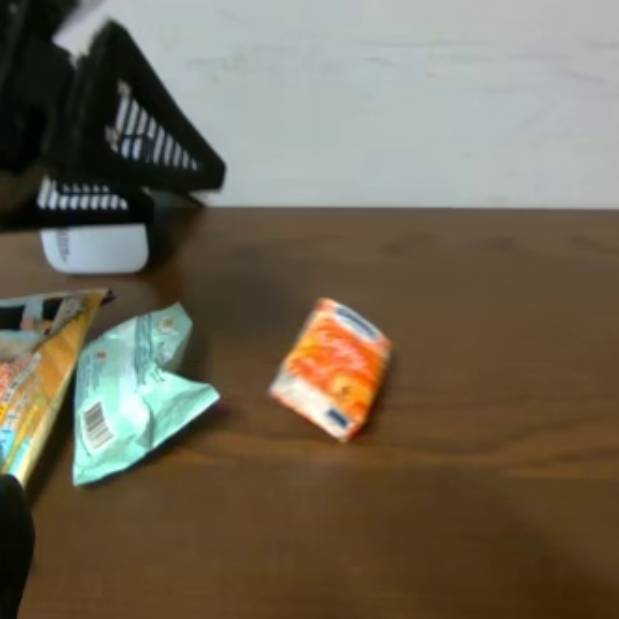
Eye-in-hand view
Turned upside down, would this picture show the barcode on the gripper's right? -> yes
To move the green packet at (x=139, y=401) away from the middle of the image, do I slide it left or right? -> left
